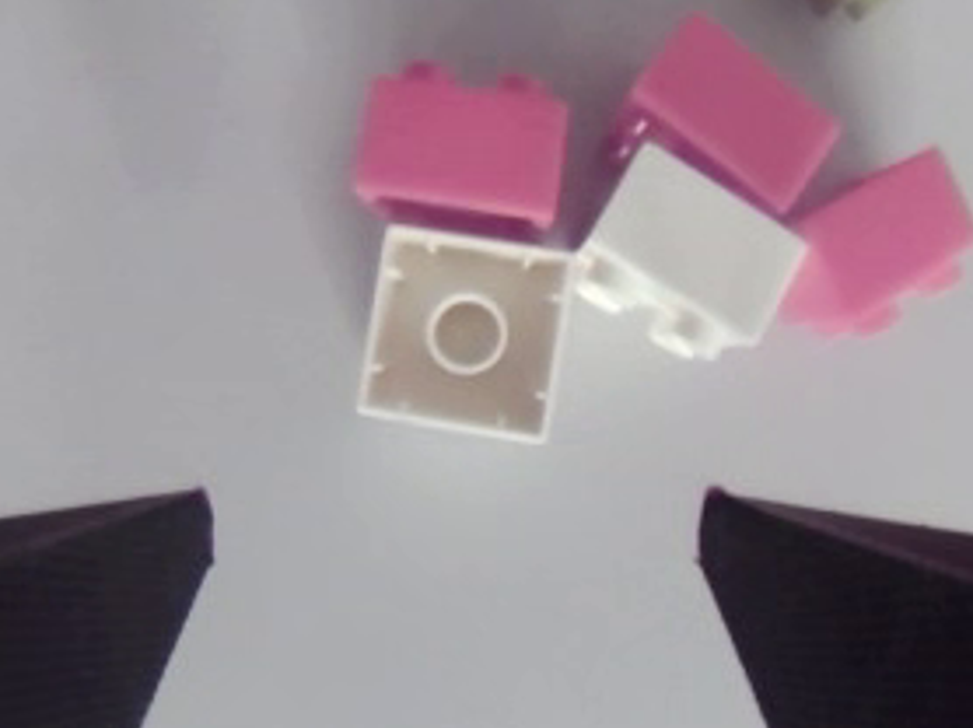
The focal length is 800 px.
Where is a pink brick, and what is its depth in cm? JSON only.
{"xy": [456, 138], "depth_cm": 12.4}
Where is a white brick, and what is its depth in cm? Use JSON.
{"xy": [467, 337], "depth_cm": 13.2}
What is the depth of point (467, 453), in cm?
15.1
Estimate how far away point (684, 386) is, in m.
0.150
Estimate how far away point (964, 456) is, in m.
0.147
